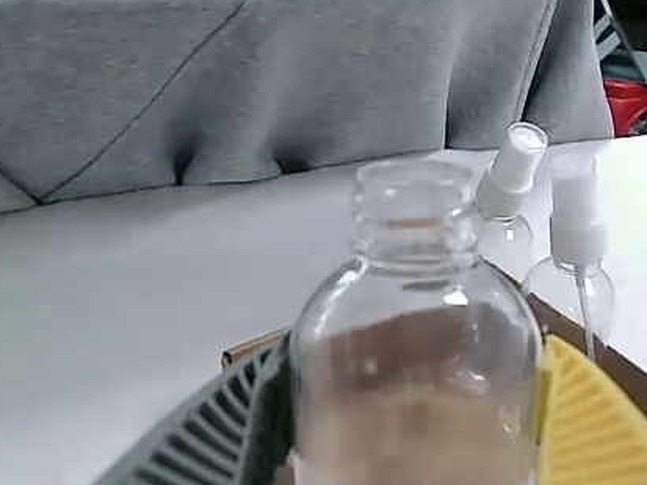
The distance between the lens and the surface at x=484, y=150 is 56.6 cm.
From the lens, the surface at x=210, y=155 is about 48.3 cm away.
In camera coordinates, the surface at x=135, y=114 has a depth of 41.8 cm.
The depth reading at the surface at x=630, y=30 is 168.1 cm.
